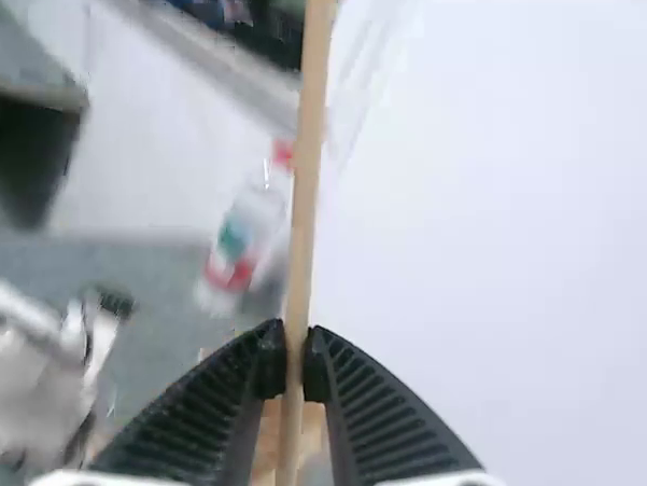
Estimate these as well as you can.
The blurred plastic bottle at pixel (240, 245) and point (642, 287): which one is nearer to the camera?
It's point (642, 287).
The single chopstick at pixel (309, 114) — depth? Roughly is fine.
Roughly 0.11 m.
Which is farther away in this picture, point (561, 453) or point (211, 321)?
Point (211, 321) is the farther one.
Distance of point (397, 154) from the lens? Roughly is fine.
About 0.55 m.
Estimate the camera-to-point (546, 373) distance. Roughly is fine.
Somewhere near 0.45 m.
